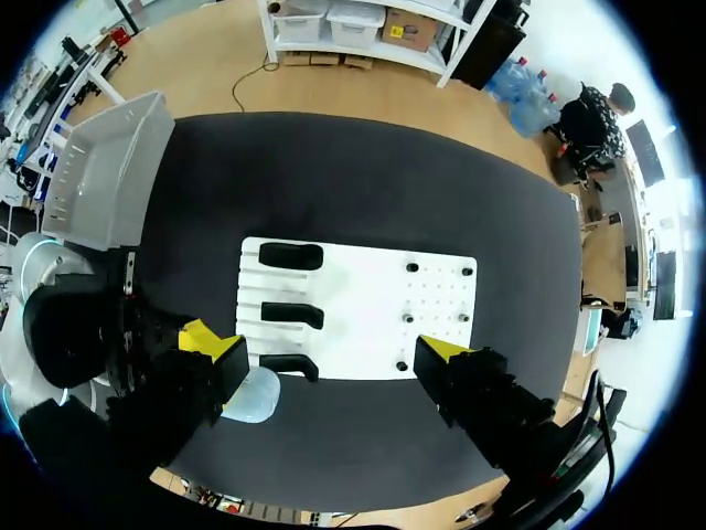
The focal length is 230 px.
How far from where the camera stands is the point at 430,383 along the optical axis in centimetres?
8.7

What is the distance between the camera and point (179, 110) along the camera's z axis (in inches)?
41.65

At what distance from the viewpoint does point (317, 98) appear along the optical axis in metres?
1.104

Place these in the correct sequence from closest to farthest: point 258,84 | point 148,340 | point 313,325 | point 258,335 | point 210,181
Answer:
point 148,340
point 313,325
point 258,335
point 210,181
point 258,84

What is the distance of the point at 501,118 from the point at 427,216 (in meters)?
1.714

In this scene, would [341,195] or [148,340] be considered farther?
[341,195]

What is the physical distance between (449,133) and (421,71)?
0.576 m

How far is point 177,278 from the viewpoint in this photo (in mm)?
252

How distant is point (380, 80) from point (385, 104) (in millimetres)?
231

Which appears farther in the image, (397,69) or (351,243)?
(397,69)

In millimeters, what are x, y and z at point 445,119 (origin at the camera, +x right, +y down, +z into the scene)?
(647, -845, 1140)

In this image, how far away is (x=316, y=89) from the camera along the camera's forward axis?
3.641 feet

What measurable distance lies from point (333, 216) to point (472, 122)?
59.17 inches

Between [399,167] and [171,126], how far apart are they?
1.203 feet

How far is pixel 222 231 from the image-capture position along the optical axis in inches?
10.36

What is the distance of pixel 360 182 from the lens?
0.280 metres

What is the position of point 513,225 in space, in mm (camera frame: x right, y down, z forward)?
(275, -51, 292)

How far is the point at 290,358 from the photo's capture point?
0.229 meters

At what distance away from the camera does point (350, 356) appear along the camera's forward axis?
25.2 cm

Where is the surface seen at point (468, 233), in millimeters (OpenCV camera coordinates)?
(176, -33, 284)

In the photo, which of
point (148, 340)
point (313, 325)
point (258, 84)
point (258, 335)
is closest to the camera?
point (148, 340)
